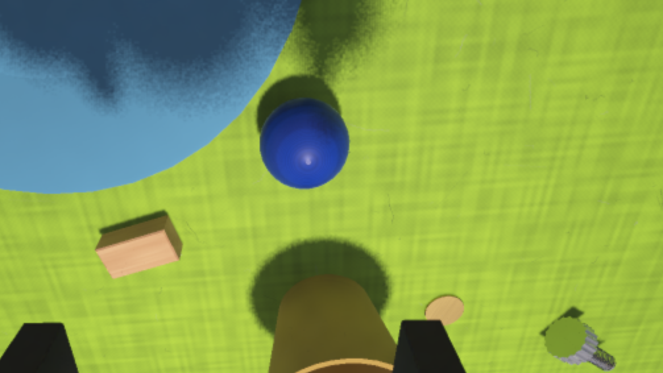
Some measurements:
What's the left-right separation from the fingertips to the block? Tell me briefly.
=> About 62 millimeters to the left, I think.
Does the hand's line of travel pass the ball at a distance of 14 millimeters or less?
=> no
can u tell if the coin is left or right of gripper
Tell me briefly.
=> It's right for the coin.
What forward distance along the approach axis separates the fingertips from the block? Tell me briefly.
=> It's 133 millimeters.
